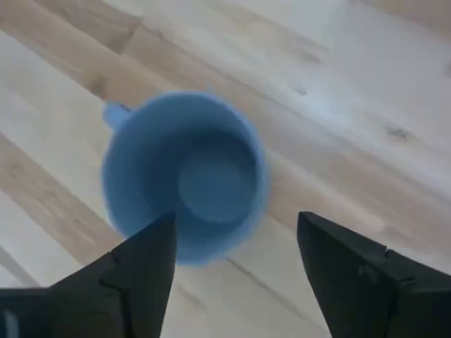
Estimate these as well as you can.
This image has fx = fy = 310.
### How far is the slate grey-blue mug from where the fingertips are? Roughly is fine. Tell me briefly.
The gap from the gripper tips to the slate grey-blue mug is around 6 inches.

